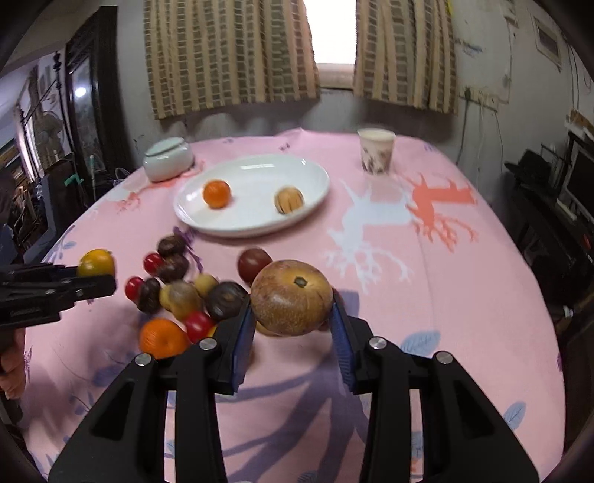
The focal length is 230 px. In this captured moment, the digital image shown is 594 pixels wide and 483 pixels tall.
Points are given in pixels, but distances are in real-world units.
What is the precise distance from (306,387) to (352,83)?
3.261 feet

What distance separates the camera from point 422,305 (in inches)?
7.65

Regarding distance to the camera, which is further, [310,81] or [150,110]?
[150,110]

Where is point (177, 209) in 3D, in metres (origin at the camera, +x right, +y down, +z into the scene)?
(-0.174, -0.050, 0.308)

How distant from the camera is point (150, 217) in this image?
360 millimetres

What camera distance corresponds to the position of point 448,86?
597 mm

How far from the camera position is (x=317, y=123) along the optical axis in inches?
38.60

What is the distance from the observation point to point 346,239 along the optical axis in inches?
11.09

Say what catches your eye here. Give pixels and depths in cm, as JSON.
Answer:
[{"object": "round tan-brown fruit", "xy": [291, 297], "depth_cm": 9.7}]

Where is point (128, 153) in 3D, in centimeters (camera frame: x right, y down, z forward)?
(-116.1, -62.6, 120.2)

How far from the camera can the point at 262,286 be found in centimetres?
10.3

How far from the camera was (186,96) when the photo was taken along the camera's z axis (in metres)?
0.900

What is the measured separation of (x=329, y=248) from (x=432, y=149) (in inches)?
18.86

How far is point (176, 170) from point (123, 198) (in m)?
0.155

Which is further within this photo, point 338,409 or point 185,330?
point 185,330

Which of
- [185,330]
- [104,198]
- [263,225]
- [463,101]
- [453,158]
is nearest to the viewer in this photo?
[185,330]

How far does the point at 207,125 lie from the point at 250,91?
0.378 metres

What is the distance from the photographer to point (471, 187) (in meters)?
0.354
